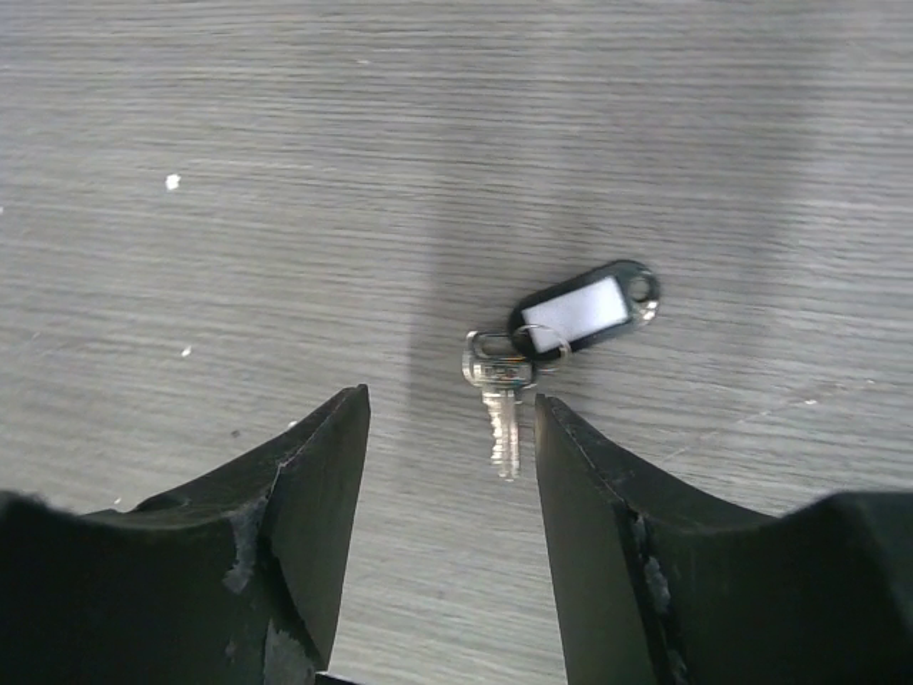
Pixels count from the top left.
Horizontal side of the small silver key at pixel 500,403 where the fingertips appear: left
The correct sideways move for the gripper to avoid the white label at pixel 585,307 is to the left.
